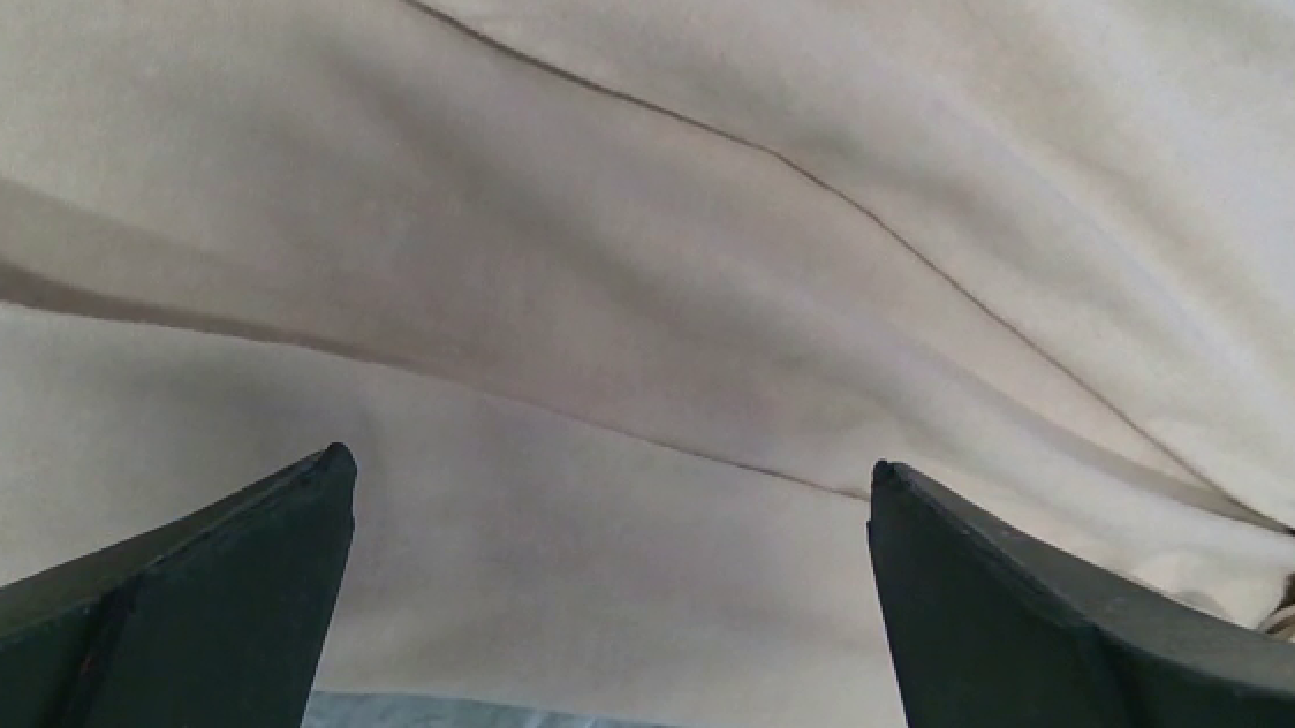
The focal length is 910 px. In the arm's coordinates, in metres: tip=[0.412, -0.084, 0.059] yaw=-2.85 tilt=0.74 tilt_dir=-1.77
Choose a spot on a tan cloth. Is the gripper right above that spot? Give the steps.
Tan cloth: at (630, 173)
Where the gripper would land: (533, 405)
Error right in the image: about 0.019 m
Error up in the image: about 0.047 m
Image right, in the arm's axes = (cos(yaw), sin(yaw)) = (cos(-2.85), sin(-2.85)) = (-0.958, -0.287)
Image up, in the arm's axes = (-sin(yaw), cos(yaw)) = (0.287, -0.958)
Move = error right * image right + error up * image up = 0.019 * (-0.958, -0.287) + 0.047 * (0.287, -0.958) = (-0.005, -0.050) m
New position = tip + move = (0.412, -0.084) + (-0.005, -0.050) = (0.407, -0.134) m
Length of the move = sqrt((-0.005)^2 + (-0.050)^2) = 0.050 m
Lined up (within 0.02 m)? 0.050 >= 0.02, so no
